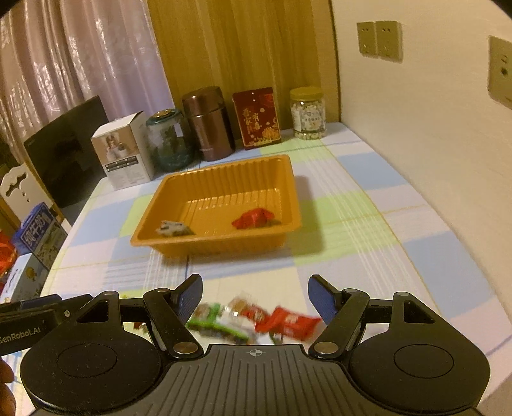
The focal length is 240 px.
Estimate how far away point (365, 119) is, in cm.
56.2
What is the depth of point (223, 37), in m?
0.510
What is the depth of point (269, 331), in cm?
25.9
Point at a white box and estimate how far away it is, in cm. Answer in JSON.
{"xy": [121, 143], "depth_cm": 54.0}
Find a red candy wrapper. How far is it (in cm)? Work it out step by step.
Position in the image: (258, 217)
Edges: (233, 226), (272, 213)
Size in pixels = sqrt((272 - 233)^2 + (226 - 213)^2) = 41 px
True size ≈ 7.2 cm
Distance = focal length * true size / size in pixels = 240 * 7.2 / 41 = 42.1 cm
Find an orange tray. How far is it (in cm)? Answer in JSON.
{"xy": [205, 198], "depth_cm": 51.5}
